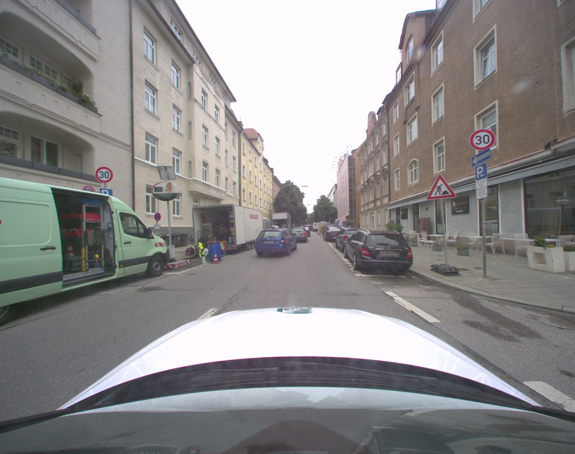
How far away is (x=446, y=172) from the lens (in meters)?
13.4

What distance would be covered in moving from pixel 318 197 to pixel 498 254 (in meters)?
63.3

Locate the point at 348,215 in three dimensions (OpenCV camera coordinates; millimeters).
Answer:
(13401, -2309, 50821)

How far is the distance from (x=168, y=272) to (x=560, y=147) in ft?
45.6

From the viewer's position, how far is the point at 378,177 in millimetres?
27050

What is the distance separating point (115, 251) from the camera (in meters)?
5.80

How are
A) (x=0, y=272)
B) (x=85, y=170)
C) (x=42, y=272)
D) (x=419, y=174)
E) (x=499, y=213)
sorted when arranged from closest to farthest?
(x=0, y=272) < (x=42, y=272) < (x=499, y=213) < (x=85, y=170) < (x=419, y=174)

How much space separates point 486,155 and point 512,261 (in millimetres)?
4363

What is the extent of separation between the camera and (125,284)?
6.32 meters

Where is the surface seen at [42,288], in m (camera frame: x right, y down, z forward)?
(-4.77, 1.19, 4.12)

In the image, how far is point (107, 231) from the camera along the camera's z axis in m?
5.86

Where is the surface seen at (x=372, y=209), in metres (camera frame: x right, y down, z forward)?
(11.26, -2.26, 29.92)

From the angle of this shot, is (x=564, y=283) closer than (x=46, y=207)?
No

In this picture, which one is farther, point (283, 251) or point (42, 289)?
point (283, 251)

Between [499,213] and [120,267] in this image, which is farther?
[499,213]

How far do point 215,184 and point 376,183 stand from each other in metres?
19.8

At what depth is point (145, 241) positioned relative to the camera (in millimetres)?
6781

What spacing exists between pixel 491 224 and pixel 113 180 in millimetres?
16678

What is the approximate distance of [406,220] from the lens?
19239 millimetres

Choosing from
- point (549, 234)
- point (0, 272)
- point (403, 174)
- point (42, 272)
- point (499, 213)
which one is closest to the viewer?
point (0, 272)

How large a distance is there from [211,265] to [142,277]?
2.42m

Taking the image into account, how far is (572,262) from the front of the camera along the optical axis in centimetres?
603

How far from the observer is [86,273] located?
17.4 feet
